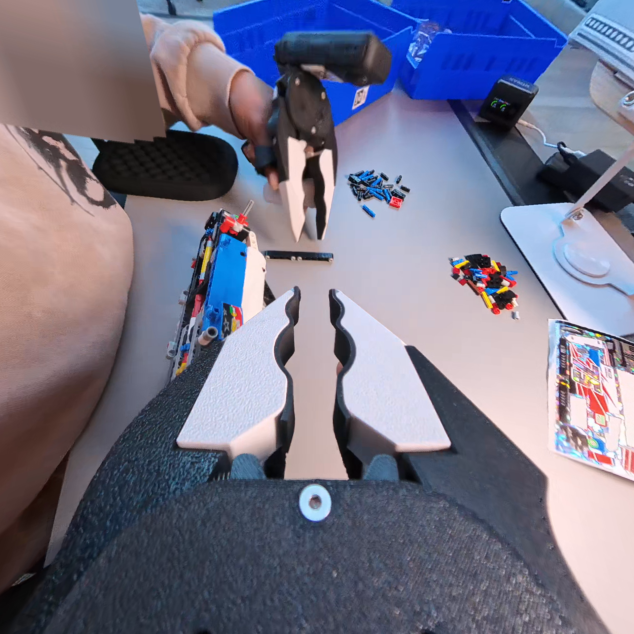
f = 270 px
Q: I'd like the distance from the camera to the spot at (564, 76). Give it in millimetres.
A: 2291 millimetres
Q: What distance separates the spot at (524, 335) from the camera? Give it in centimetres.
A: 32.3 centimetres
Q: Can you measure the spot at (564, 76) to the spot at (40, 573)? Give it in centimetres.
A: 386.2 centimetres
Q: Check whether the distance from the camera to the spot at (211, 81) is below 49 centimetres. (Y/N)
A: Y
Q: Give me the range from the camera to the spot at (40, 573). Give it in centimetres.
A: 18.6 centimetres
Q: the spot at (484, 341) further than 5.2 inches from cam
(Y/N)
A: Y
